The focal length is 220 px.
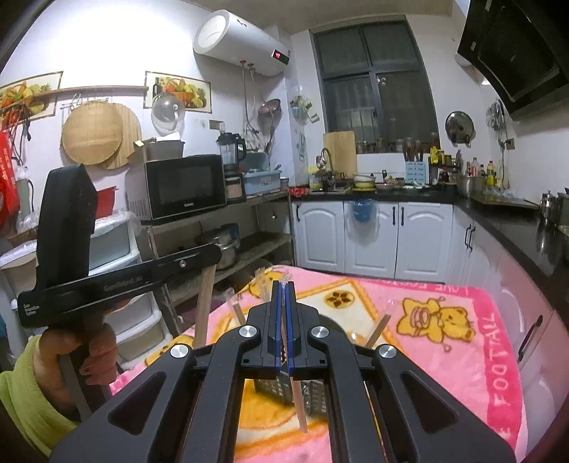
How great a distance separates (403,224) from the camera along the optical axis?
4.428 feet

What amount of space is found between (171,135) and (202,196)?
33.8cm

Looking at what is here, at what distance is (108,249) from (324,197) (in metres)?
1.428

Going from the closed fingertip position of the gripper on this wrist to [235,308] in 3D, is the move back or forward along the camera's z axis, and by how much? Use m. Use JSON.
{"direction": "forward", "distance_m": 0.158}

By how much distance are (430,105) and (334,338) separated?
2272mm

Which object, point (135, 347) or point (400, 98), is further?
point (400, 98)

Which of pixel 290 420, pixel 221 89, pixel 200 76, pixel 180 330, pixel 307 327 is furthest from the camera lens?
pixel 221 89

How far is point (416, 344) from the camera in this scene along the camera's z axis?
1.178 ft

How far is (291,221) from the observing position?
1.787 m

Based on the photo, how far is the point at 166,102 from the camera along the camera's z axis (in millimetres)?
1057

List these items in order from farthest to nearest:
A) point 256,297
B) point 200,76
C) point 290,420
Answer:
point 200,76, point 256,297, point 290,420

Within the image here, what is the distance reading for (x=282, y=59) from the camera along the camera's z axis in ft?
4.910

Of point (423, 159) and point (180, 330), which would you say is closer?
point (180, 330)

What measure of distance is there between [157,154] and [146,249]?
42.4cm

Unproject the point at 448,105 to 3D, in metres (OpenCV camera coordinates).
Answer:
(1.481, -1.144, 1.264)

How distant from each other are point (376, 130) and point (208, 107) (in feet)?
5.102

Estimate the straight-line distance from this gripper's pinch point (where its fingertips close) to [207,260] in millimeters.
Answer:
77

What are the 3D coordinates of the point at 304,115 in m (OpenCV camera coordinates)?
(0.229, -1.215, 1.993)

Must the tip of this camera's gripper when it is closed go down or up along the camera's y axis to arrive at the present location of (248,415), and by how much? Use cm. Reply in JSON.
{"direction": "down", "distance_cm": 26.4}

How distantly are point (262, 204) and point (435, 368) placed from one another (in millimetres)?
1757

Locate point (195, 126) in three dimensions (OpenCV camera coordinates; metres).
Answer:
(-0.627, -0.773, 1.340)

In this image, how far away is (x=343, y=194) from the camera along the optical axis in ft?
5.022

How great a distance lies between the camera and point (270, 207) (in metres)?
1.858

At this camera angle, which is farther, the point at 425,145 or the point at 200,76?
the point at 425,145

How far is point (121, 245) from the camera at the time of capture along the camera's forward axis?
29.36 inches

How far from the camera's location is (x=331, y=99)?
198.2cm

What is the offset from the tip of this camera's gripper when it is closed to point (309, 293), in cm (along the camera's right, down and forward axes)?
(8.2, 14.3, 51.1)
